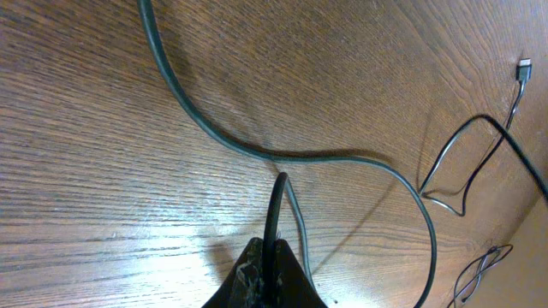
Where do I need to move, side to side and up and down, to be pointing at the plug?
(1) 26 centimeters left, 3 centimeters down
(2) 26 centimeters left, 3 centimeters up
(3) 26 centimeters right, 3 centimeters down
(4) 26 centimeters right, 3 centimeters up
(4) 26 centimeters right, 3 centimeters up
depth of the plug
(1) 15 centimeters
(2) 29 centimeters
(2) 29 centimeters
